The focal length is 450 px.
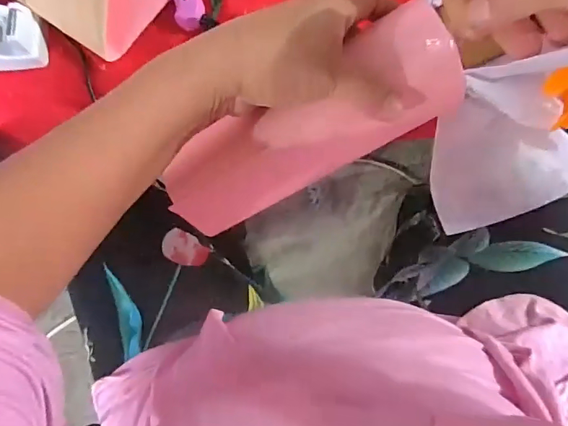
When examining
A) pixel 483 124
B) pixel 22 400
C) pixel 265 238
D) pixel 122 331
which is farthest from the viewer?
pixel 265 238

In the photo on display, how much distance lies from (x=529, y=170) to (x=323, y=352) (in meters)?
0.180

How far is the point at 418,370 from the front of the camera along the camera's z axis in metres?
0.305

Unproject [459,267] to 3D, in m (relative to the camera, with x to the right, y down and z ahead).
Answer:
(0.165, 0.053, 0.442)

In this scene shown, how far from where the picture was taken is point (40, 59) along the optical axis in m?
0.421

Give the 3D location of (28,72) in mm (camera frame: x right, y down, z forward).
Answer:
(-249, -136, 425)

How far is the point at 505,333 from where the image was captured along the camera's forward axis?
0.388 m

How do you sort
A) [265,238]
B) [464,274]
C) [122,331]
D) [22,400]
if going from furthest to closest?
[265,238] > [464,274] > [122,331] > [22,400]

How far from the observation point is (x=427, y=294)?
43.2cm

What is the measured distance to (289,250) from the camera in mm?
932

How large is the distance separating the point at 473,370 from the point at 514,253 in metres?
0.145

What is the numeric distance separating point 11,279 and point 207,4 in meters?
0.317

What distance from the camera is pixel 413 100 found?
0.272m

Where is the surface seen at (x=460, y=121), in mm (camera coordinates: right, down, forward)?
(116, -60, 313)

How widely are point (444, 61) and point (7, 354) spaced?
269 mm

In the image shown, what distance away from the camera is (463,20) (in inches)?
9.05

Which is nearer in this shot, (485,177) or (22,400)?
(22,400)

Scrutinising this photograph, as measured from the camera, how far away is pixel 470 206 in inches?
12.70

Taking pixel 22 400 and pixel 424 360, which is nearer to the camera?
pixel 22 400

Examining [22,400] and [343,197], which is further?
[343,197]

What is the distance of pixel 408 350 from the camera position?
1.078ft

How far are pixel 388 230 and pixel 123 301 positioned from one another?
0.636 metres

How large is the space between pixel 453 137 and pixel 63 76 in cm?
36.3
